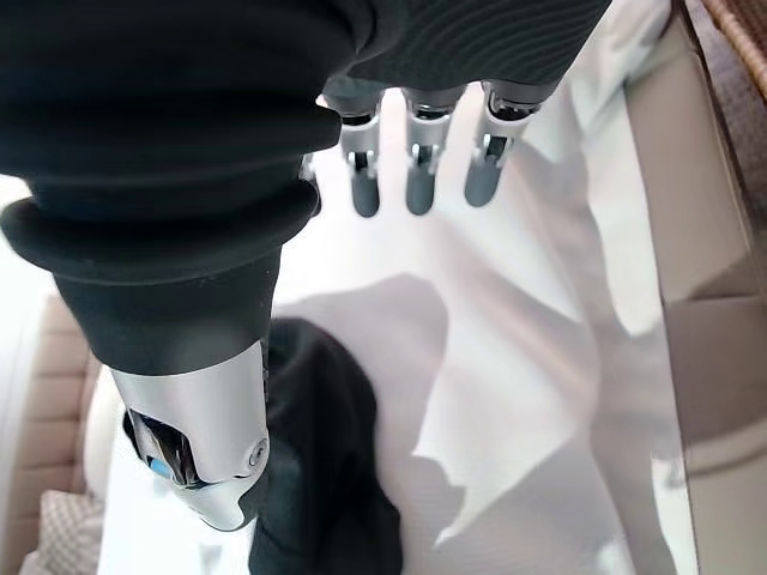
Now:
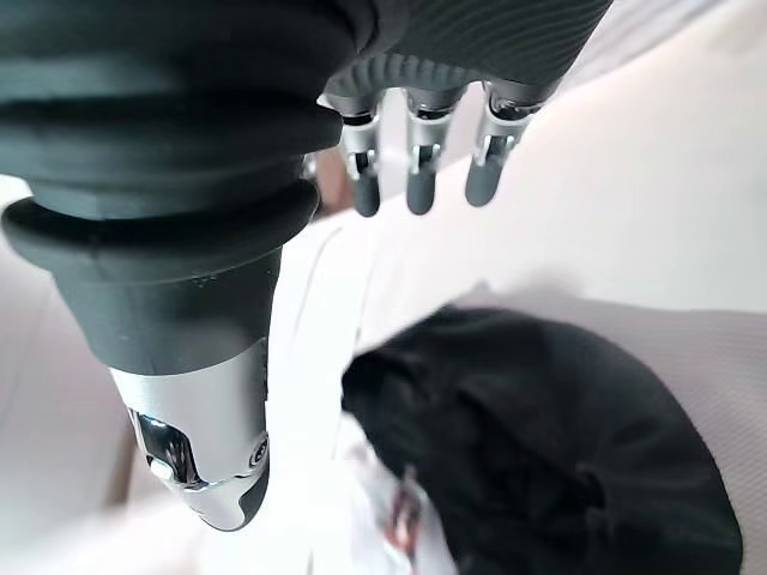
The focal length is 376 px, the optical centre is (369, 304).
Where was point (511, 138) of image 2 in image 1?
on the gripper
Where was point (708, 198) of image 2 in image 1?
[393, 189]
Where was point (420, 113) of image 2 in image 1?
on the gripper
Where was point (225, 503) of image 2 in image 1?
on the gripper
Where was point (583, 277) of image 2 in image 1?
[328, 270]
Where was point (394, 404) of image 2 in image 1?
hidden
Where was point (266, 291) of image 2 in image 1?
on the gripper
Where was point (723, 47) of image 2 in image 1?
hidden
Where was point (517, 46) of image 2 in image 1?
on the gripper
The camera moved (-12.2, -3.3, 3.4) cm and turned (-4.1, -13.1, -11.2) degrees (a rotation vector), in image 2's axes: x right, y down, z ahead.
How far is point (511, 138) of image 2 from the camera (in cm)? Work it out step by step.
Match in image 1: it moves with the camera, so can't triangulate
Estimated depth ≈ 14.5 cm
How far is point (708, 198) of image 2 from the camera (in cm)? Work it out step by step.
Match in image 1: (393, 189)
Lens distortion: small
Without the rotation = (393, 189) rotated by (4.1, 13.1, 11.2) degrees = (510, 169)
Parallax in x = 510 - 708 = -198 px
Pixels from centre = 510 - 369 = 141 px
Depth = (focal length · move right - pixels from centre · move ahead) / parallax = (376 · (-12.2) - 141 · 3.4) / (-198) = (-4587.2 - 479.4) / (-198) = -5066.6 / (-198) = 25.6 cm
